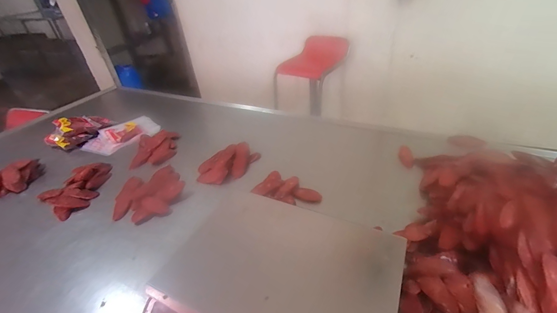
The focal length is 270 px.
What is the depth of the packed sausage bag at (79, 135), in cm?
106.4
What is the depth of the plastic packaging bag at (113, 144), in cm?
107.0
